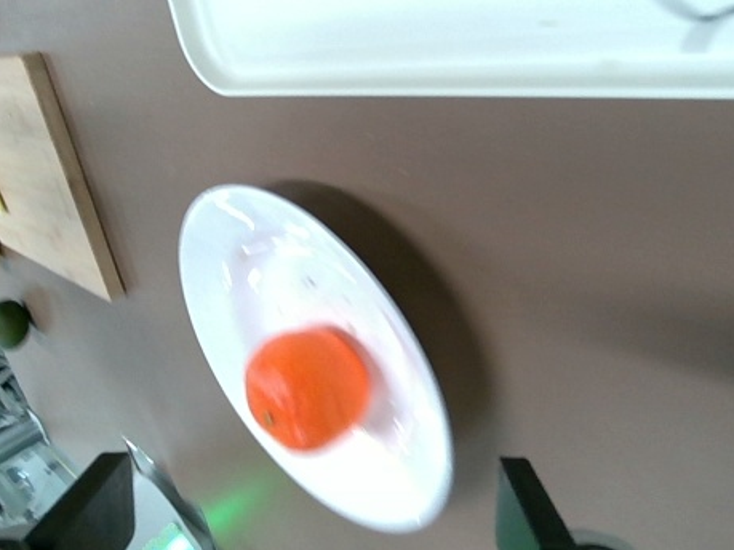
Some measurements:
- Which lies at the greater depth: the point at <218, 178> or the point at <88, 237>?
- Out of the point at <218, 178> and the point at <88, 237>, the one further from the camera is the point at <88, 237>.
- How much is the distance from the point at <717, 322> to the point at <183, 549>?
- Measured in 3D, the distance from the point at <717, 322> to the point at <183, 549> is 753 mm.
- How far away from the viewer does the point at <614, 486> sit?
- The range from the camera to the point at <614, 486> is 282 mm.
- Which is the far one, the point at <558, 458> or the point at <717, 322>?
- Out of the point at <558, 458> and the point at <717, 322>, the one further from the camera is the point at <558, 458>.
